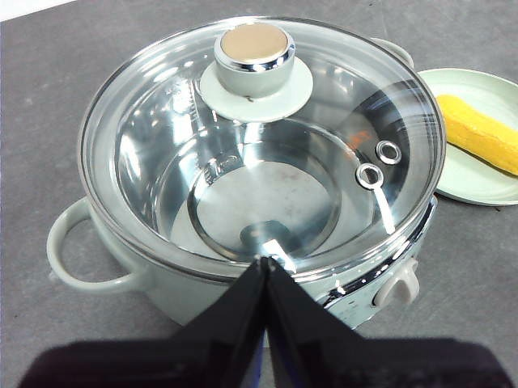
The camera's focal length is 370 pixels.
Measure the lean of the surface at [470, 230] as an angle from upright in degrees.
Approx. 90 degrees.
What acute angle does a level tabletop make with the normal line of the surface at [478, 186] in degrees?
Approx. 89 degrees.
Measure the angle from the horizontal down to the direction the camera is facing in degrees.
Approx. 55 degrees.
